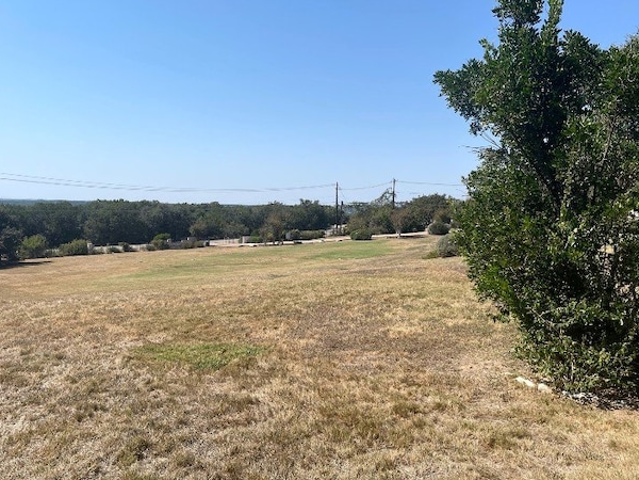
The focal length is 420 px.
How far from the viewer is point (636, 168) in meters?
5.20

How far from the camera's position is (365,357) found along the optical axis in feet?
25.6

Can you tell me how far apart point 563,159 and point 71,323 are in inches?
447

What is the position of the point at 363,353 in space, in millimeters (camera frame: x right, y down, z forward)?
(842, 2156, 8061)

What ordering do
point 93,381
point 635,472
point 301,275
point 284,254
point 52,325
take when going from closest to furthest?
point 635,472, point 93,381, point 52,325, point 301,275, point 284,254

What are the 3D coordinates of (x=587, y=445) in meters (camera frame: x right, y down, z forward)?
(2.70, 2.06, 4.23)

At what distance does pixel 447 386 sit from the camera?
6144 millimetres

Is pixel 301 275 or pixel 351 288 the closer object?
pixel 351 288

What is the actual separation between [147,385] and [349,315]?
586 centimetres

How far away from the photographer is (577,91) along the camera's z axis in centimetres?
606

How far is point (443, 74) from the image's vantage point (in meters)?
7.09

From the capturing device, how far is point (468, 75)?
675 centimetres

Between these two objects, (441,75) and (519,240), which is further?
(441,75)

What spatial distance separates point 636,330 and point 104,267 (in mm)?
36786

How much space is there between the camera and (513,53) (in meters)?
6.10

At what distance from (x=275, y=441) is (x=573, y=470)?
2.86 m

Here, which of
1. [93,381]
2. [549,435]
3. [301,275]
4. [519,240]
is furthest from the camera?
[301,275]

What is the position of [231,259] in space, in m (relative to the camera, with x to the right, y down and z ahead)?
(-8.01, 1.81, 39.00)

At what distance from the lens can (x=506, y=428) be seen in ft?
15.3

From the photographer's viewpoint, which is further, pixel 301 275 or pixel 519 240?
pixel 301 275

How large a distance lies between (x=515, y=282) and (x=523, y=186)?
1313 mm

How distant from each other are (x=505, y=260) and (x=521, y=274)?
0.35m

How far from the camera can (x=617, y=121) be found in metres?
5.46
